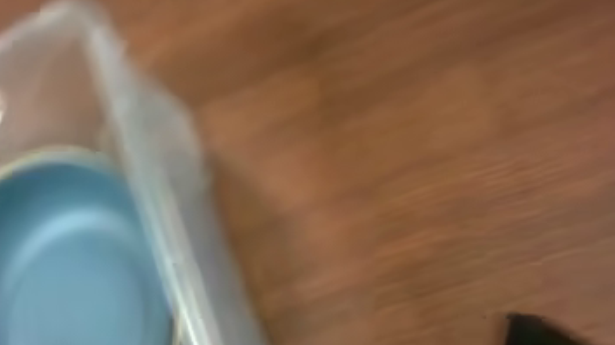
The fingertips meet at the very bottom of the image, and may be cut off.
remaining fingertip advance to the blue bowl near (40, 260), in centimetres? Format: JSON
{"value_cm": 24.2}
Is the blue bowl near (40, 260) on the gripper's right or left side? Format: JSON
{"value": "left"}
